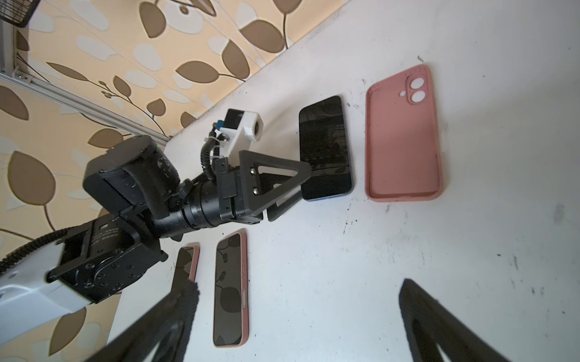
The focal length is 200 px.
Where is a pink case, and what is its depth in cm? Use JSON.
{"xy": [403, 144], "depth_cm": 22.7}
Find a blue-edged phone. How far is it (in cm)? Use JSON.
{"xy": [326, 147], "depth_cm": 29.0}
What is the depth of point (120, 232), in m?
0.213
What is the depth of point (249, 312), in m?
0.295
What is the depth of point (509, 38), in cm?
20.0
